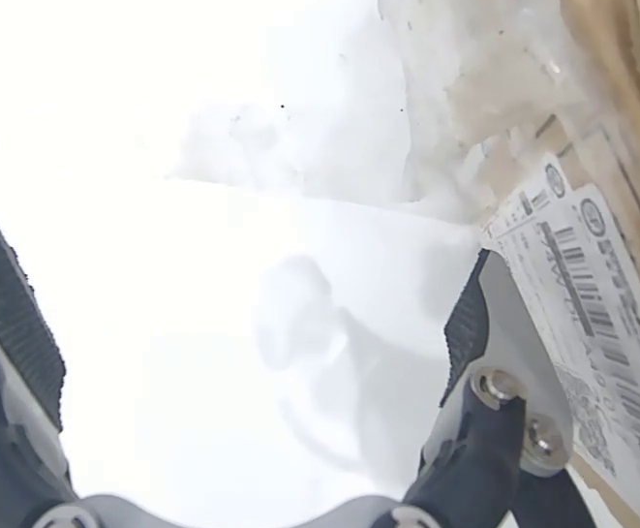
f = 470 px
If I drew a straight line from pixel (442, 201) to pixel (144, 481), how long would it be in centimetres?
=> 21.2
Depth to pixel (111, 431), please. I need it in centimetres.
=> 25.0
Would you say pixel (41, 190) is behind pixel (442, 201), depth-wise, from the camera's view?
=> Yes.
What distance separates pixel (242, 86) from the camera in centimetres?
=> 24.1
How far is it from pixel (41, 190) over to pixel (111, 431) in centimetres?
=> 15.2
